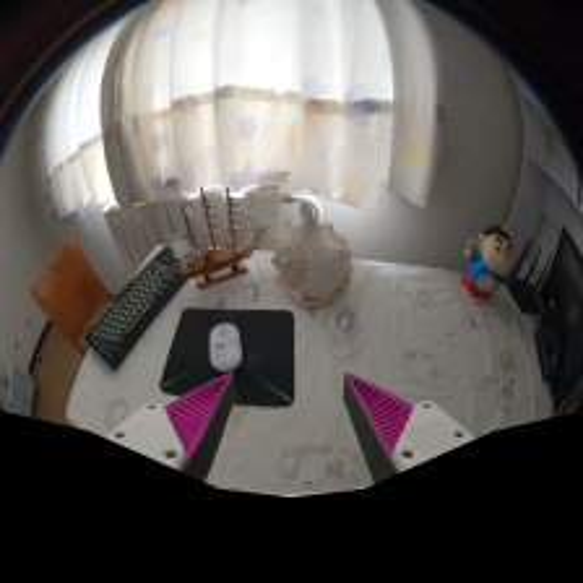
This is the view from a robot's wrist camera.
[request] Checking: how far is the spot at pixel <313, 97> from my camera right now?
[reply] approximately 16.7 inches
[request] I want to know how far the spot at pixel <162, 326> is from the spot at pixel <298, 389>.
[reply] approximately 12.4 inches
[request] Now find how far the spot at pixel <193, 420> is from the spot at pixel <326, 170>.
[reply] approximately 25.9 inches
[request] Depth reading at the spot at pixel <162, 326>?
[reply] approximately 17.2 inches
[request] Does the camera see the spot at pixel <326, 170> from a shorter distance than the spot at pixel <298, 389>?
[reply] no
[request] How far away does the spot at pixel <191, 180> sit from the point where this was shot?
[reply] approximately 25.4 inches
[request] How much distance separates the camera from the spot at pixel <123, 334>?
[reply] approximately 14.7 inches
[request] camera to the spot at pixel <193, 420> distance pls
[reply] approximately 3.5 inches
